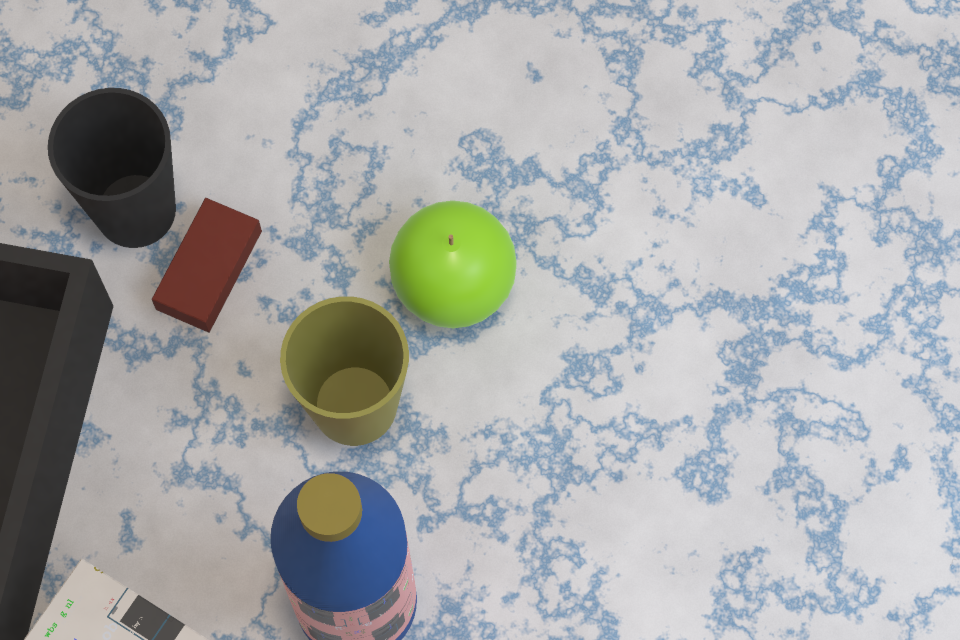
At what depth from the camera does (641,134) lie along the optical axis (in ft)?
4.652

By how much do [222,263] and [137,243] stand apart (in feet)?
0.178

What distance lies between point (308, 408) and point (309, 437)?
8.7 centimetres

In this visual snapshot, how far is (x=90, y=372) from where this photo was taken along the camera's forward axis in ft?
4.462

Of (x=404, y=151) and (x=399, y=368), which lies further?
(x=404, y=151)

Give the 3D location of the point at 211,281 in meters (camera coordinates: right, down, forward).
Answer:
(-0.152, -0.022, 1.371)

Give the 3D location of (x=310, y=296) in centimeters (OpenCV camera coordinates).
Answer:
(-9.7, -1.4, 138.7)

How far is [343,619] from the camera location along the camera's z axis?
3.994 ft

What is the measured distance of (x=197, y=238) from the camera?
138.0cm

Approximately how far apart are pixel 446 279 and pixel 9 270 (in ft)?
0.791

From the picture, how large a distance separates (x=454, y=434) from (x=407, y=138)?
0.184 metres

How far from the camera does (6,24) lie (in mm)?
1448

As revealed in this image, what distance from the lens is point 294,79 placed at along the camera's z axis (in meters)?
1.433

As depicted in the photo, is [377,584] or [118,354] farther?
[118,354]

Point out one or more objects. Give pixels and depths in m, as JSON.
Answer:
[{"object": "bottle", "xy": [345, 559], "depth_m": 1.161}, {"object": "cup", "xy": [116, 162], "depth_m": 1.392}]

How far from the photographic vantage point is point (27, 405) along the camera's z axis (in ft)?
4.478

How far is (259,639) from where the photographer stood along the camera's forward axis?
1.321 m

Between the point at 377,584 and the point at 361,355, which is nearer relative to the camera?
the point at 377,584
